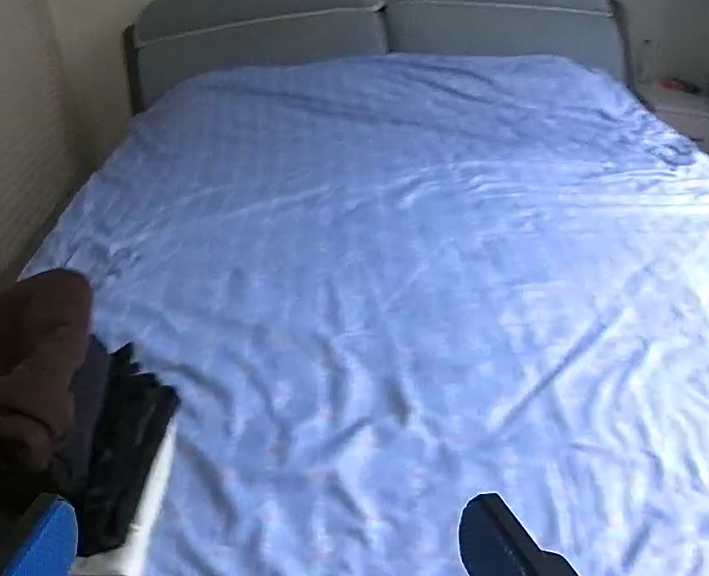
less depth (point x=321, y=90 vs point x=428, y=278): point x=428, y=278
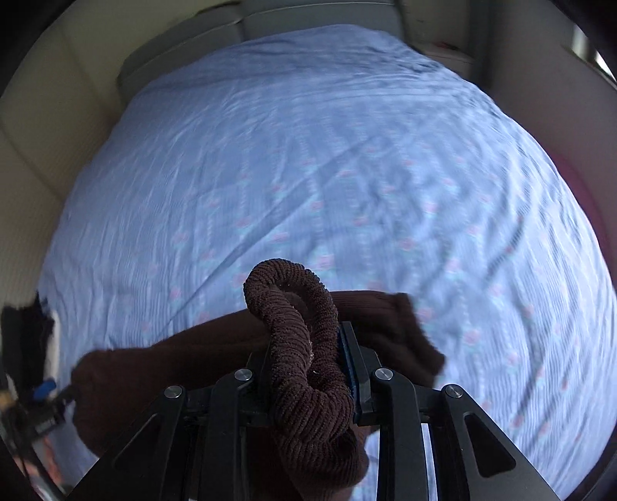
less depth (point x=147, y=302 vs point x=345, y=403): point x=345, y=403
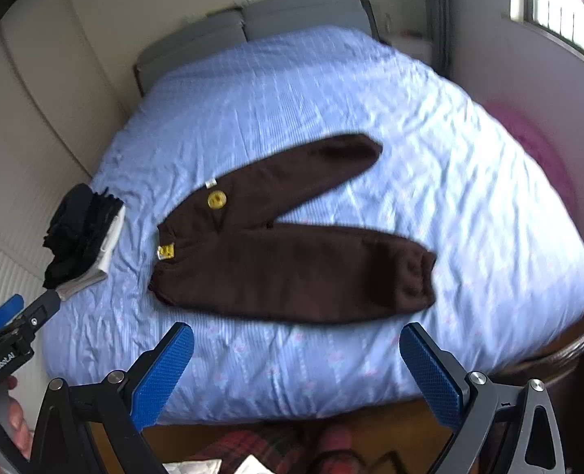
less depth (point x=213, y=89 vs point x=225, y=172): point x=225, y=172
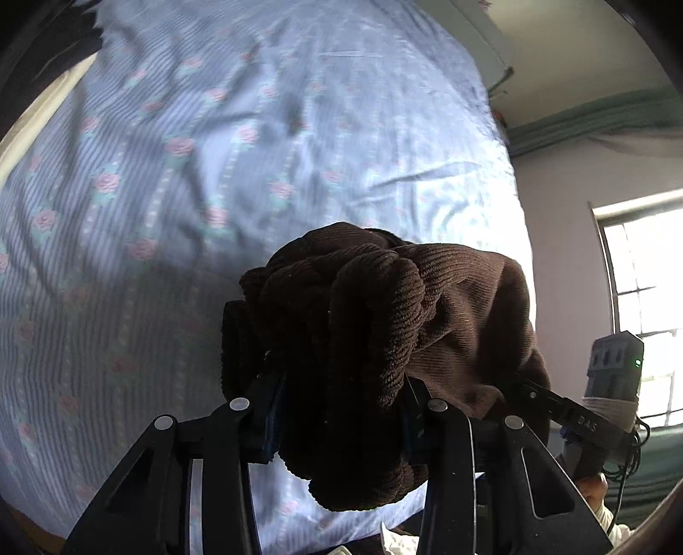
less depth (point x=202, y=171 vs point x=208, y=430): point x=208, y=430
